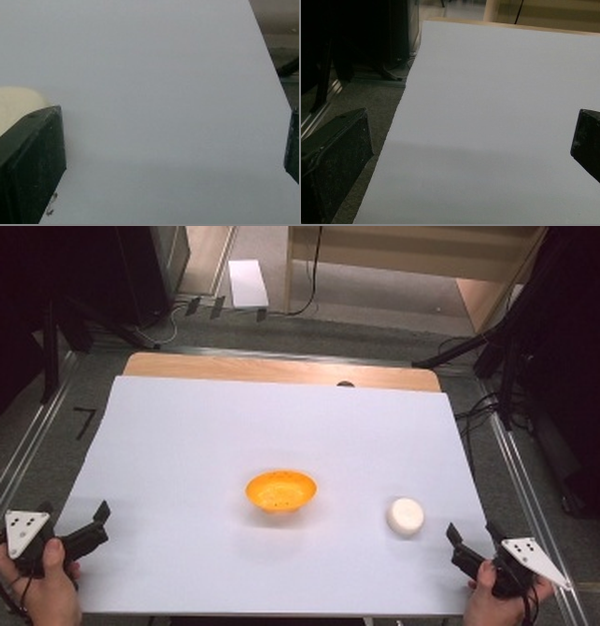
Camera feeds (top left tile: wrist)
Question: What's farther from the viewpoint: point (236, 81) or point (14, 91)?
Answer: point (236, 81)

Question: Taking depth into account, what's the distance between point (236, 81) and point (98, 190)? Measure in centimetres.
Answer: approx. 12.3 cm

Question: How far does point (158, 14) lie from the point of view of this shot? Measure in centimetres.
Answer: approx. 31.8 cm

